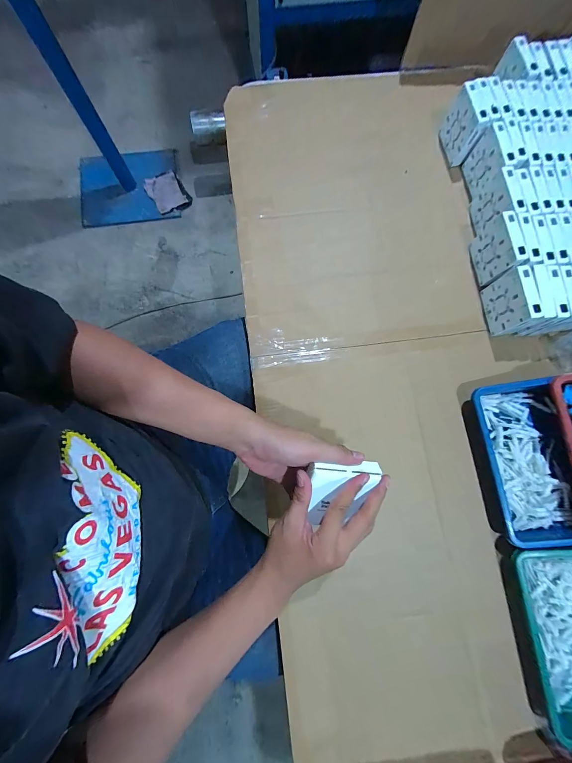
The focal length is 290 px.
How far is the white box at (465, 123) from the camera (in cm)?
55.8
